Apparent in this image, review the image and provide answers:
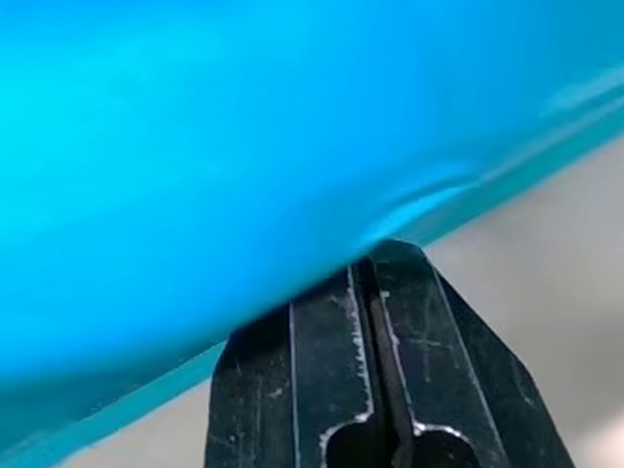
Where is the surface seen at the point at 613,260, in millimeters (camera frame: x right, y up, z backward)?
(52, -5, -131)

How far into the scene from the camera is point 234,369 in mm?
70

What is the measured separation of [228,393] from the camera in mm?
68

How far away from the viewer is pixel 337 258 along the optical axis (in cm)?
7.4

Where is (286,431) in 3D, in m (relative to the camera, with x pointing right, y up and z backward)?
(-0.002, -0.016, -0.062)

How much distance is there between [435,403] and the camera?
64 millimetres

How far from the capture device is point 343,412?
0.062 meters

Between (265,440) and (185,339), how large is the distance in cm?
1.5

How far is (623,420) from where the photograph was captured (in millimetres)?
120

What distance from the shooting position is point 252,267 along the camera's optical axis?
7.0 cm

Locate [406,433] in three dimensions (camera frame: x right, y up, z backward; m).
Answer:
(0.008, -0.017, -0.063)

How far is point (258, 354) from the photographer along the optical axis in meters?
0.071

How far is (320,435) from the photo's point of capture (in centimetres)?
6.1
